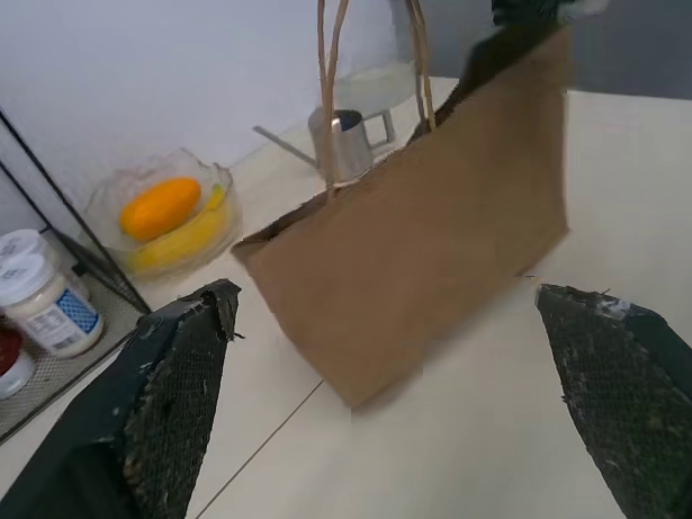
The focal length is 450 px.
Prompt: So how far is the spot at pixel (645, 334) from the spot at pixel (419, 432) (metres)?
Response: 0.267m

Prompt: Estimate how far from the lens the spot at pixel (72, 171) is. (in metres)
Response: 0.540m

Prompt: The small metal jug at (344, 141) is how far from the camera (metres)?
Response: 0.561m

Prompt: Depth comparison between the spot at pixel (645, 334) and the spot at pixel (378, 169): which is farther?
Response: The spot at pixel (378, 169)

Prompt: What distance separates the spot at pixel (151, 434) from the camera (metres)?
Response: 0.063m

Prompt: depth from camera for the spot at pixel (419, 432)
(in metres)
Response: 0.314m

